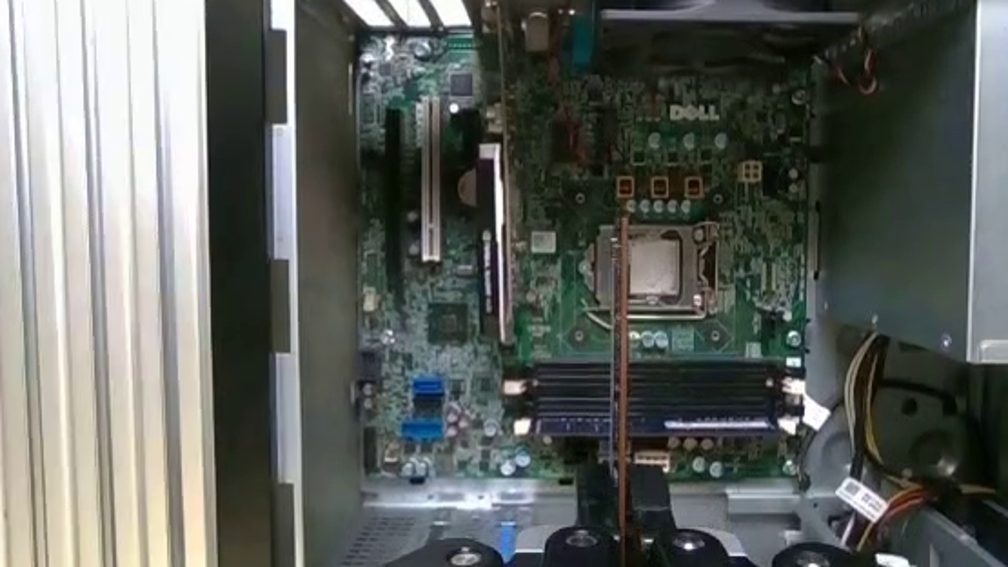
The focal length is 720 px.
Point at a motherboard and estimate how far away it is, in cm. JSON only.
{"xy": [505, 162], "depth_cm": 32.1}
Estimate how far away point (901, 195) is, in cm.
30.3
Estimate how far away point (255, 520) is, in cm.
24.3
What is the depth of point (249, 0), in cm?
23.1
